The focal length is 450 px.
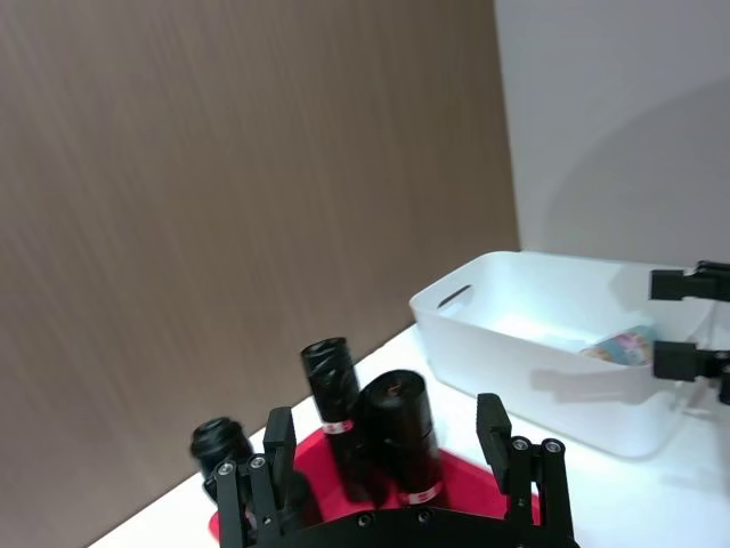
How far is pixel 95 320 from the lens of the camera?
1.485 ft

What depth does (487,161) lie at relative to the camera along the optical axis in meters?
0.825

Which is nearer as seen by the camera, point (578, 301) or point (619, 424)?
point (619, 424)

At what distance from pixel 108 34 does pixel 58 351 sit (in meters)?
0.311

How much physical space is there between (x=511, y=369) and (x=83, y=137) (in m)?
0.488

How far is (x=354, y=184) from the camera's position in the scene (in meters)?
0.641

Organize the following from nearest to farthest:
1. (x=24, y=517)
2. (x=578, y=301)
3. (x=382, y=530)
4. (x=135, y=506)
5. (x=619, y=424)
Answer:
1. (x=382, y=530)
2. (x=619, y=424)
3. (x=24, y=517)
4. (x=135, y=506)
5. (x=578, y=301)

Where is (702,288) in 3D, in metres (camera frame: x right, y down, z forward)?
(0.201, 0.012, 0.267)

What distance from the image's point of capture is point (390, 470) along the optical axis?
0.338 metres

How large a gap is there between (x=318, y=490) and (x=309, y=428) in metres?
0.131

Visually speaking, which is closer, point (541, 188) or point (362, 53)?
point (362, 53)

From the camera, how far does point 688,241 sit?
708mm

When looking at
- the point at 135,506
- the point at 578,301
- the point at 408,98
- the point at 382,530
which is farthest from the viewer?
the point at 408,98

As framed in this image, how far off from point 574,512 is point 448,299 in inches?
12.38

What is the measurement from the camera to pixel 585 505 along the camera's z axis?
0.390 meters

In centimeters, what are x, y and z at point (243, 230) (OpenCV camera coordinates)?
(-14.9, -4.6, 54.3)

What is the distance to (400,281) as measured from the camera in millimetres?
729

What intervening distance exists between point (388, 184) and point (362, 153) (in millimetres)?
67

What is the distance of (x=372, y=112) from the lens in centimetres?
64.2

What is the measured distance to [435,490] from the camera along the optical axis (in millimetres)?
349

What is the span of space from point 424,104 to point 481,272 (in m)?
0.278

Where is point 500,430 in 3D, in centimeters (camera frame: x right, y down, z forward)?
(4.8, 5.9, 16.1)

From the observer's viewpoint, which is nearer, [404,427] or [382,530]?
[382,530]
